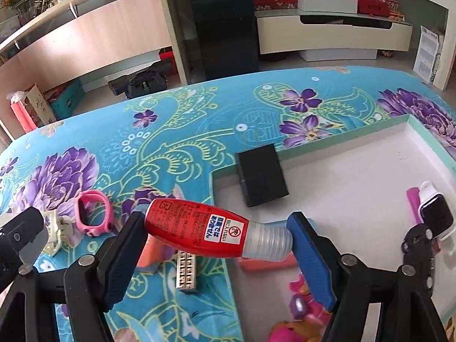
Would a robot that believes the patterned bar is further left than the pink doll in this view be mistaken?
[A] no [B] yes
A
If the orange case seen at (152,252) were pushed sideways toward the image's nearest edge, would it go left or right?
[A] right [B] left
B
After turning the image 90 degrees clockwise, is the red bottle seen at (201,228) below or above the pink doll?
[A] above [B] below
A
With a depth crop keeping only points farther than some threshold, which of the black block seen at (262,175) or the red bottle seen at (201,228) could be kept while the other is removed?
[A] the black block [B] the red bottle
A
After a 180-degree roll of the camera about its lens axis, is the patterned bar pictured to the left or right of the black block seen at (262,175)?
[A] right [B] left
A
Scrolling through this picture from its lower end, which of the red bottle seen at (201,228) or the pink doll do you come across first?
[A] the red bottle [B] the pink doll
B
